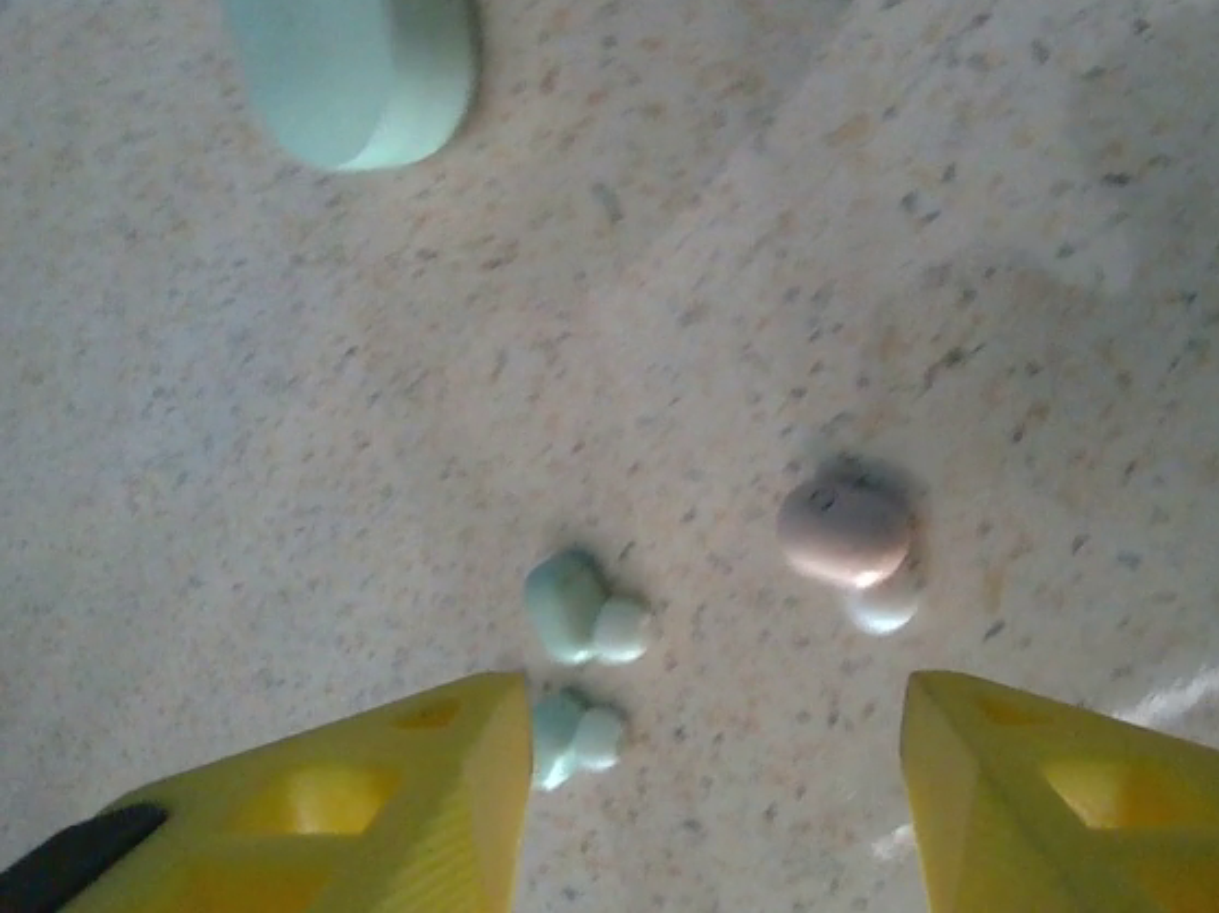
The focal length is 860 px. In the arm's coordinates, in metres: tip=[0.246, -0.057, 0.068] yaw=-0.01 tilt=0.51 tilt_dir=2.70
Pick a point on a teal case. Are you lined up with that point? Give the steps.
Teal case: at (341, 7)
Going straight down, the gripper lands at: (851, 550)
Offset right in the image ≈ -0.082 m
Offset up in the image ≈ 0.085 m
Image right, in the arm's axes = (cos(yaw), sin(yaw)) = (cos(-0.01), sin(-0.01)) = (1.000, -0.010)
Image up, in the arm's axes = (-sin(yaw), cos(yaw)) = (0.010, 1.000)
Move = offset right · image right + offset up · image up = -0.082 · (1.000, -0.010) + 0.085 · (0.010, 1.000) = (-0.081, 0.086) m
New position = tip + move = (0.246, -0.057) + (-0.081, 0.086) = (0.165, 0.029) m
Distance to move = √((-0.081)² + 0.086²) = 0.118 m
Lined up (within 0.02 m)? 0.118 ≥ 0.02, so no
